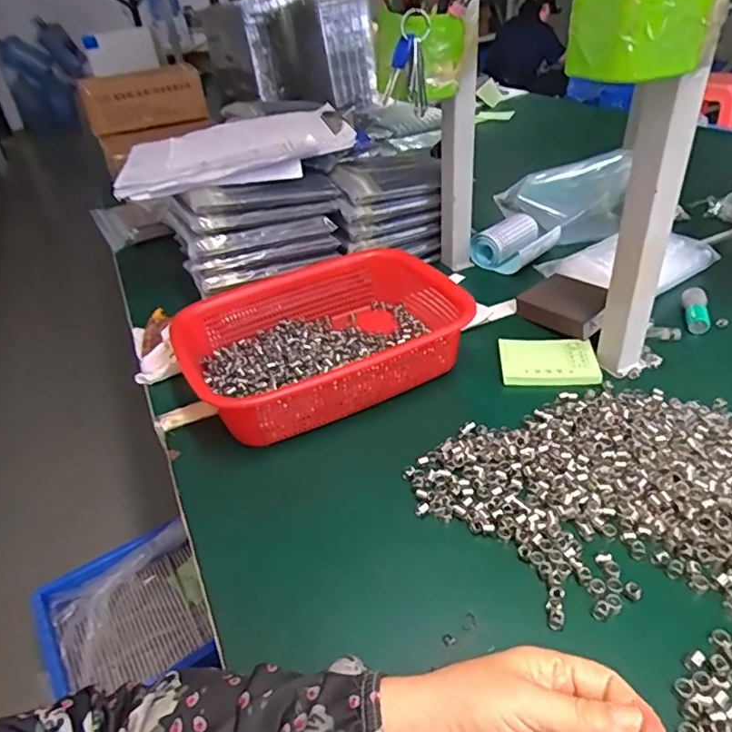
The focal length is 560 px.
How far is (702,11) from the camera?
37.4 cm

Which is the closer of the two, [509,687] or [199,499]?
[509,687]

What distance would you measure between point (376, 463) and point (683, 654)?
0.256m

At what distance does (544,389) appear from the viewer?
569mm

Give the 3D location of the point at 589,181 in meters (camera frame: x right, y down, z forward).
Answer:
(0.334, -0.276, 0.850)

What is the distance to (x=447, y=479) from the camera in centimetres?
47.4

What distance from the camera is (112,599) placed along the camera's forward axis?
3.536 feet

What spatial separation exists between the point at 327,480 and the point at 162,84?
49.58 inches

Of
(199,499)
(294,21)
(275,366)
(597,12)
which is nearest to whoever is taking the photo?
(597,12)

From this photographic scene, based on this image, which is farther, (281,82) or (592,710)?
(281,82)

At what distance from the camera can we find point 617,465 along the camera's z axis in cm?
46.0

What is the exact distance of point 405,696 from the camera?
280 millimetres

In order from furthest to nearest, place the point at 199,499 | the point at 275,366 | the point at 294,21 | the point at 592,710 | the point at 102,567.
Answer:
the point at 294,21 > the point at 102,567 > the point at 275,366 > the point at 199,499 > the point at 592,710

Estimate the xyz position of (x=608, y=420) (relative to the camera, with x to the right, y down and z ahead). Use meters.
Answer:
(0.215, 0.049, 0.501)

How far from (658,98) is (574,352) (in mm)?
254

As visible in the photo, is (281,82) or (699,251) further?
(281,82)

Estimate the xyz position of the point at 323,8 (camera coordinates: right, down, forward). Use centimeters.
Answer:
(-13.1, -110.2, 176.1)

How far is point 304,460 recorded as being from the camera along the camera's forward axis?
1.707 ft

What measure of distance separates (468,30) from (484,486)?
50.0cm

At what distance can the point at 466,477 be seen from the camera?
0.474 meters

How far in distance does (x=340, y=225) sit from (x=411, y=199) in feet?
0.341

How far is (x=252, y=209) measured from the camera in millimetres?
708

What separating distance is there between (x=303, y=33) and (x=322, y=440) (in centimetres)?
188.1
